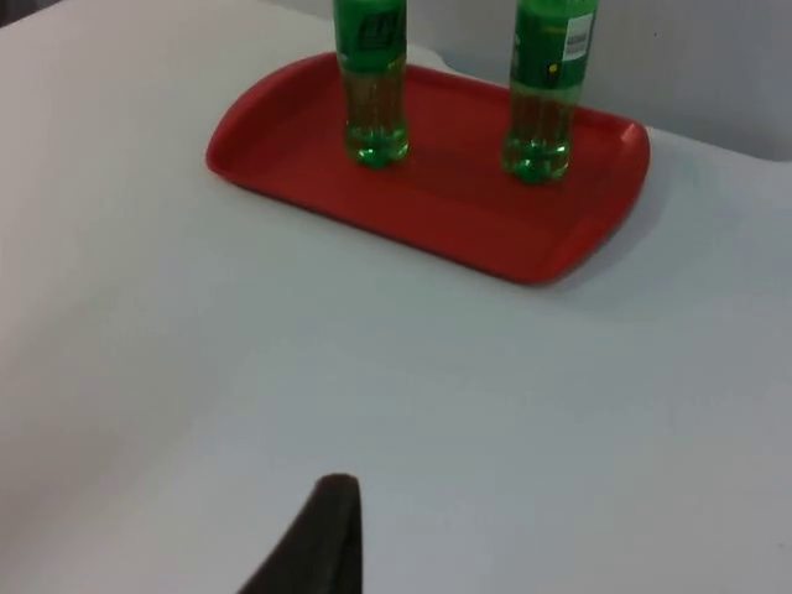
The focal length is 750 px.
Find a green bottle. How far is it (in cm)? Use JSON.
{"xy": [553, 27], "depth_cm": 56.8}
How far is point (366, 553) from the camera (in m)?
0.431
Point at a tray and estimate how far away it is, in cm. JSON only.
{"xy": [447, 203], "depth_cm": 65.5}
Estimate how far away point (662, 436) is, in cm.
48.3
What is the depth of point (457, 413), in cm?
49.9
